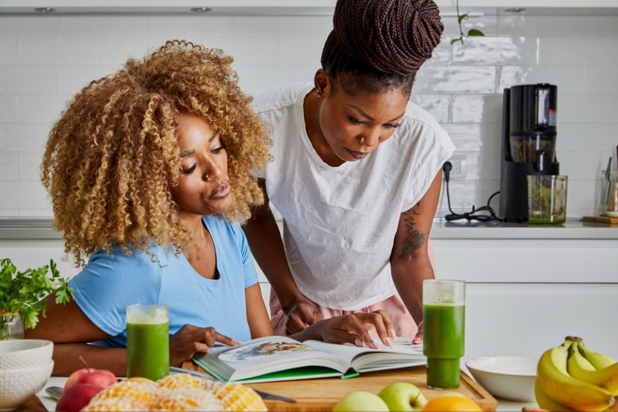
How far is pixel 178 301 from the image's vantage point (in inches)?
56.5

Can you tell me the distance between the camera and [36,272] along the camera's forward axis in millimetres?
1142

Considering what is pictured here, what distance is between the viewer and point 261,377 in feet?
3.66

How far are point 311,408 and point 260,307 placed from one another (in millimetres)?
735

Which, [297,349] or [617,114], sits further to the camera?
[617,114]

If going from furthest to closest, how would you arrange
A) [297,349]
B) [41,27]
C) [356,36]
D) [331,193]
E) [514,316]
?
[41,27] > [514,316] > [331,193] > [356,36] > [297,349]

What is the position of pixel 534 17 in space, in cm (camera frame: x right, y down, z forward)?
(95, -79, 319)

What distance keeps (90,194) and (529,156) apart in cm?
205

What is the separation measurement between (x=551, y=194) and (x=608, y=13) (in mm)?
874

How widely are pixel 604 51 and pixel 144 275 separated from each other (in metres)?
2.53

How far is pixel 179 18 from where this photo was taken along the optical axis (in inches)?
122

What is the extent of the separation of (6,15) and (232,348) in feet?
7.80

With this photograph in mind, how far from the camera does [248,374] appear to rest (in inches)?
43.3

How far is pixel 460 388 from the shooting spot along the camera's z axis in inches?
42.6

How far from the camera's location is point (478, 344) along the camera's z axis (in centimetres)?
265

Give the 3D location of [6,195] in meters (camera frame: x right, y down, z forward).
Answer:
(-1.25, -0.04, 3.14)

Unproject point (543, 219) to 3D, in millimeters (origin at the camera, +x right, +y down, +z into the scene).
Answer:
(889, 50, 2885)

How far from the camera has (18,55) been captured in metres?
3.12

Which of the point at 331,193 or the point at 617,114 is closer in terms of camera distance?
the point at 331,193

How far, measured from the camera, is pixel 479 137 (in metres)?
3.21

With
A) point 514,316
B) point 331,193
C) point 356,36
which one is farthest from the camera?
point 514,316

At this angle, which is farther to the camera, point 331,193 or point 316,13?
point 316,13

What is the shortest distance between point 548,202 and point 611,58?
799mm
